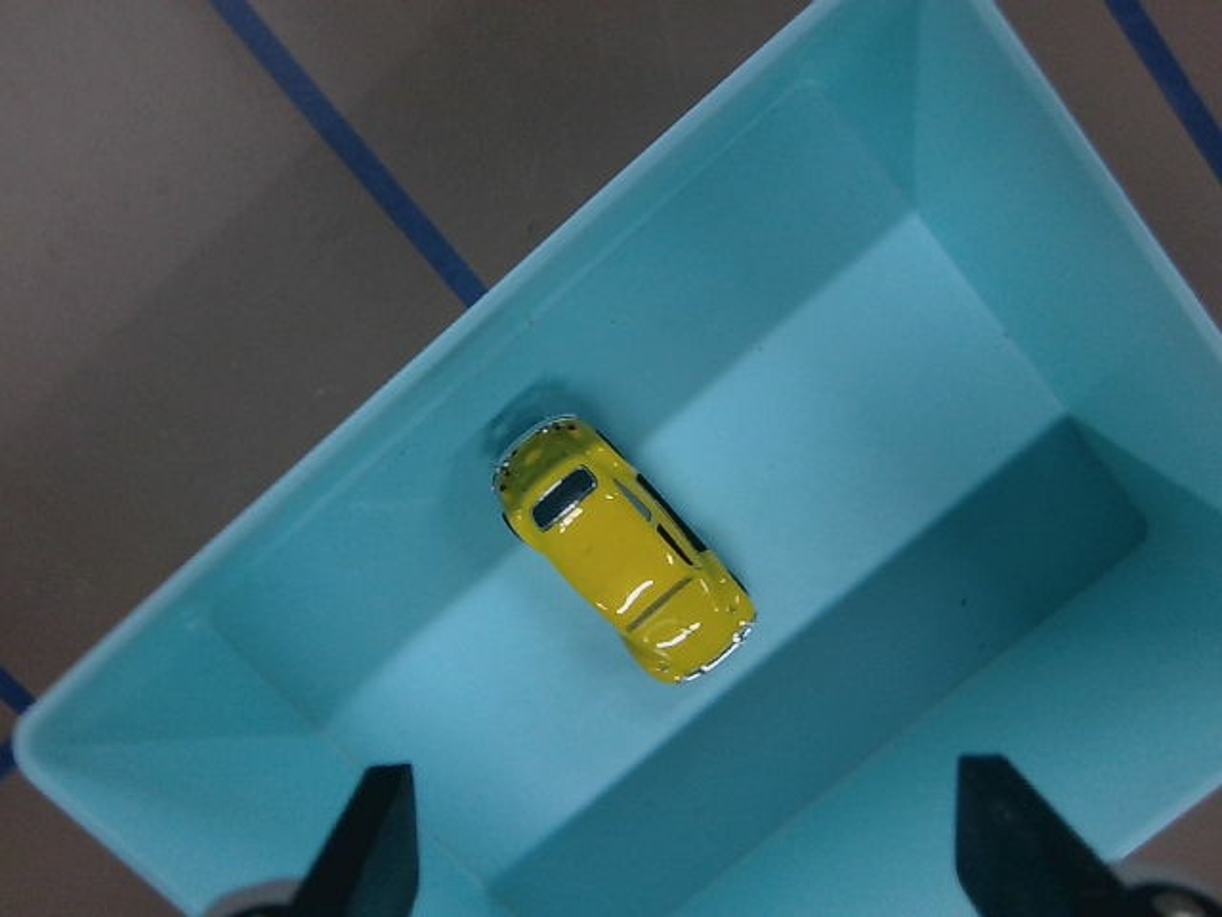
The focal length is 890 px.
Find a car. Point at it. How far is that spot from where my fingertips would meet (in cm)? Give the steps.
Where the fingertips would meet: pixel (680, 778), depth ≈ 16.0 cm
Car: pixel (579, 505), depth ≈ 30.0 cm
Ahead = object depth - fingertip depth = 30.0 - 16.0 = 14.0 cm
Right of the fingertips ≈ -2.4 cm
Down from the fingertips ≈ -4.2 cm
Distance = sqrt(ahead^2 + right^2 + down^2) = sqrt(14.0^2 + (-2.4)^2 + (-4.2)^2) = 14.8 cm
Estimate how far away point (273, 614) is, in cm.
34.0
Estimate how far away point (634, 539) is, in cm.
30.3
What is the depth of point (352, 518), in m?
0.333
